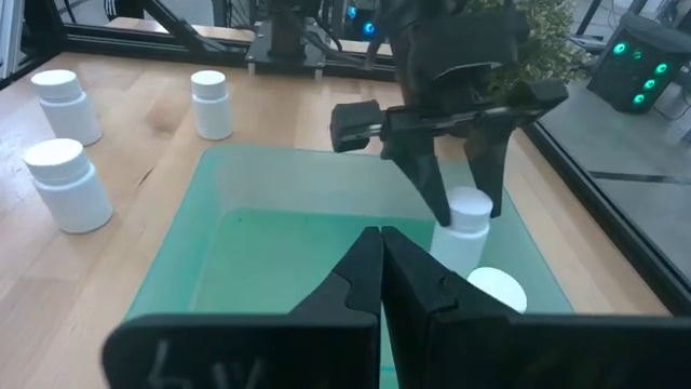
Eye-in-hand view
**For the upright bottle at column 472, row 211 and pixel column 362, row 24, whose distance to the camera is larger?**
pixel column 362, row 24

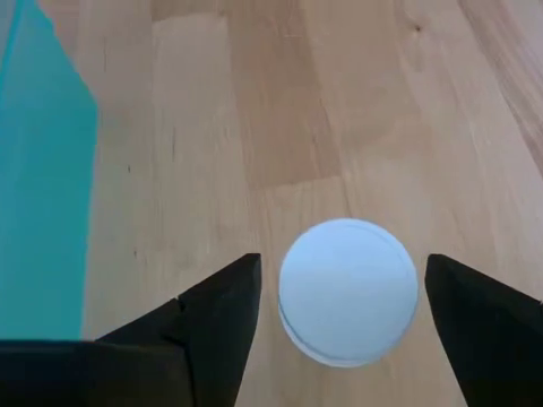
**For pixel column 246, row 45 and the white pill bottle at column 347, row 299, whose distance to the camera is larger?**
pixel column 246, row 45

